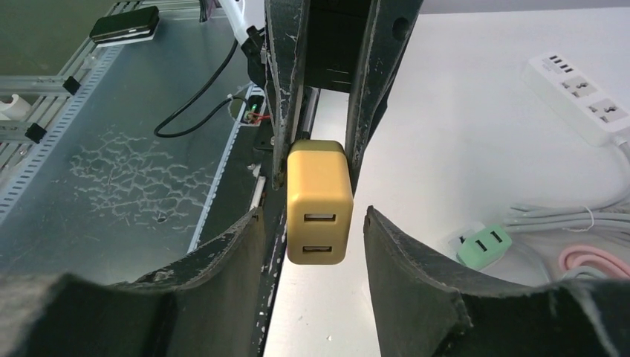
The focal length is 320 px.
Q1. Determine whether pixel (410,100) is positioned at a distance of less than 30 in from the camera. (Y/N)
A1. Y

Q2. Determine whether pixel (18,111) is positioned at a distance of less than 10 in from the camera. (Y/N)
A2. N

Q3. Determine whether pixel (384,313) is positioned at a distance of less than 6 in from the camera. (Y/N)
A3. Y

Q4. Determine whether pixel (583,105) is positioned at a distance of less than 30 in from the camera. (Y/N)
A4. Y

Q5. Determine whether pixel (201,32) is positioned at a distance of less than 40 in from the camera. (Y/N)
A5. Y

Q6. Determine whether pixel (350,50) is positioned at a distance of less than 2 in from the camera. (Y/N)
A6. N

